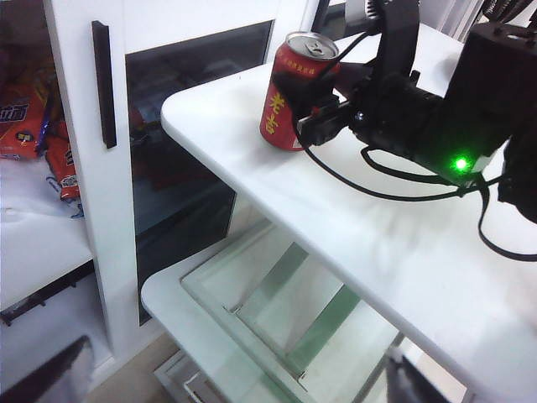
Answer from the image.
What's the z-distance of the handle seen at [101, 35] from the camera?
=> 0.367 meters from the camera.
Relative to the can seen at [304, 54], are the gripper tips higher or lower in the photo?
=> In the photo, the gripper tips appear lower than the can seen at [304, 54].
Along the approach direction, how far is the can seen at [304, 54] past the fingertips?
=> 0.308 meters in the pointing direction.
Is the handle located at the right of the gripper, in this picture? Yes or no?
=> No.
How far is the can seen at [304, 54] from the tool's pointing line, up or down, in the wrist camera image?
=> About 0.029 meters up.
